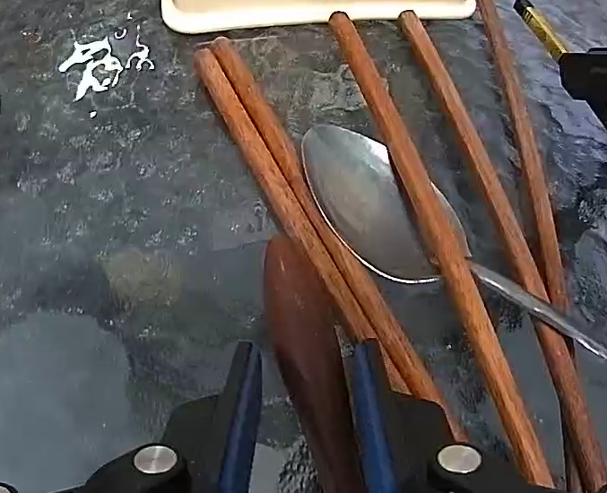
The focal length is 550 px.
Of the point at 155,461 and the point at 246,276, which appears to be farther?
the point at 246,276

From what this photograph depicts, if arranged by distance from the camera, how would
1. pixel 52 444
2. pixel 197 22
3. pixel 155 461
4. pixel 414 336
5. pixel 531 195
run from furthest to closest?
pixel 197 22 > pixel 531 195 > pixel 414 336 > pixel 52 444 > pixel 155 461

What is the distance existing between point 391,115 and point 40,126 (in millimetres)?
118

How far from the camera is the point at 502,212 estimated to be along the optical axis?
0.504 feet

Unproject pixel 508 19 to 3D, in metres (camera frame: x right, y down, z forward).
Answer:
(0.094, -0.103, 0.224)

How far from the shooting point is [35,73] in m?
0.185

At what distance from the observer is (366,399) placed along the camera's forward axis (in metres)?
0.097

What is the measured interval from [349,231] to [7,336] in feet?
0.322

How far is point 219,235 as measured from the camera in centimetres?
15.4

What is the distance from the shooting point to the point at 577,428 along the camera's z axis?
0.395 feet

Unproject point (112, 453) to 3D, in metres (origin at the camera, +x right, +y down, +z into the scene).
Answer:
(-0.046, 0.050, 0.121)

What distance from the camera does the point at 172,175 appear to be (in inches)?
6.45

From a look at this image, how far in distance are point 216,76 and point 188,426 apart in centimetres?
12.3

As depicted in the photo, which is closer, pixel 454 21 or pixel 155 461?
pixel 155 461

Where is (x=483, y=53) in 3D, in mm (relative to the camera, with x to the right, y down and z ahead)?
(74, -78, 207)

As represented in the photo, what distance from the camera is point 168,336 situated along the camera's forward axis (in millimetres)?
138

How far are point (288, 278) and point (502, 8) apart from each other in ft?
0.589

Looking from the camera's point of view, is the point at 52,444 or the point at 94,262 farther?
the point at 94,262

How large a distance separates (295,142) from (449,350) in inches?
3.16

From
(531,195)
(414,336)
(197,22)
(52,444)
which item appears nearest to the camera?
(52,444)

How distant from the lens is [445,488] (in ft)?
0.240

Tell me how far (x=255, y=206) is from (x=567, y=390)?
0.331ft

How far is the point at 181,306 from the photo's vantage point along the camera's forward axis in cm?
14.2
